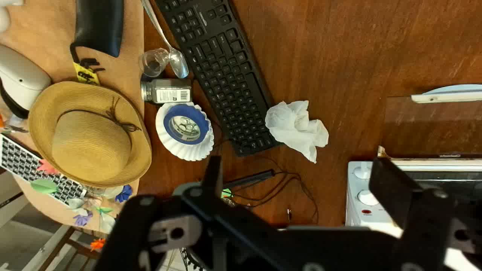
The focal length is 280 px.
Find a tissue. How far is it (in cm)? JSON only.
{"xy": [302, 133], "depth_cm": 61.6}
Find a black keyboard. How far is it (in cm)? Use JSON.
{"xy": [203, 23], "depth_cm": 54.2}
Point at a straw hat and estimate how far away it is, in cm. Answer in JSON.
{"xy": [86, 123], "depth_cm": 65.3}
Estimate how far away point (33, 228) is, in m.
2.131
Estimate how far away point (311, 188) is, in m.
0.759
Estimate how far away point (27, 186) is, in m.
1.003
